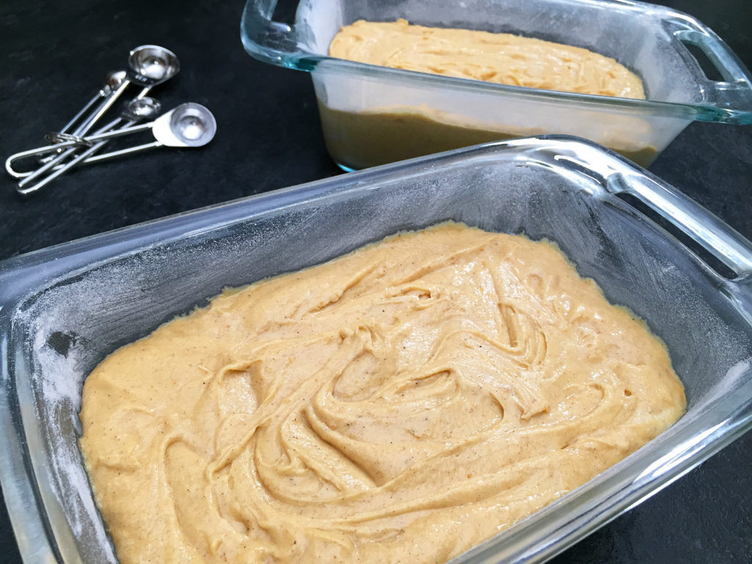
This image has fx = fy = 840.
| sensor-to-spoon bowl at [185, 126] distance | 504 mm |
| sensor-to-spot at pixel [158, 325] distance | 392 mm |
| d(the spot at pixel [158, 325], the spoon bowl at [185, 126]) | 160 mm |
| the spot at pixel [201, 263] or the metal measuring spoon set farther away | the metal measuring spoon set |
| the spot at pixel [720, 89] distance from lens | 453 mm |
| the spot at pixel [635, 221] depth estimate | 402 mm |
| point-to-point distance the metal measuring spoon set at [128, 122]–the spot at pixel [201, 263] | 165 mm |
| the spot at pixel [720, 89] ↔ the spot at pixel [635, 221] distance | 109 mm |
